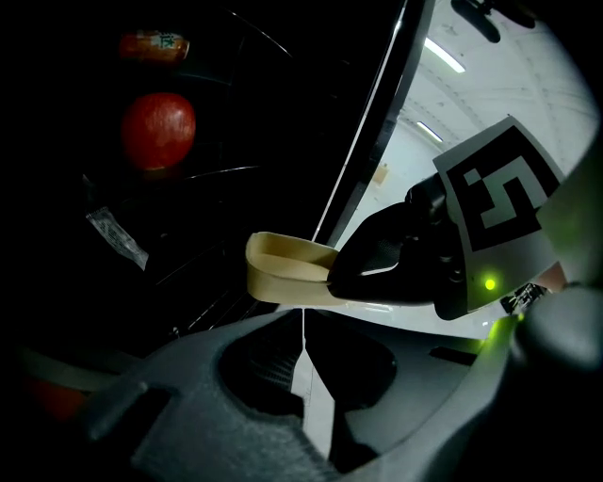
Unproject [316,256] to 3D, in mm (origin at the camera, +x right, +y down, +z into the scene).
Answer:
(28, 28, 267)

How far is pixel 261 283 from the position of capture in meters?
0.150

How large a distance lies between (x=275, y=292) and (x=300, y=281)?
0.032 metres

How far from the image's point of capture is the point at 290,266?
0.243 metres

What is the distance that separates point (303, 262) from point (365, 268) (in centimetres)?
14.6

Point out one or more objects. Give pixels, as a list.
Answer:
- apple (158, 131)
- container (284, 273)

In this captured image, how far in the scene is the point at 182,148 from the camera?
9.7cm

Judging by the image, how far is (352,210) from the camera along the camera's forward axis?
0.960 feet

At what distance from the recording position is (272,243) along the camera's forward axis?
0.820 feet

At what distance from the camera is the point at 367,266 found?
133 mm

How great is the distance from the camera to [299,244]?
0.258 m

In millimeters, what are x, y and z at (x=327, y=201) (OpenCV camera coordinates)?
(55, -84, 289)

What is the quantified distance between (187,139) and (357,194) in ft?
0.922

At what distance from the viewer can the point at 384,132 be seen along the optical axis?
0.192 metres
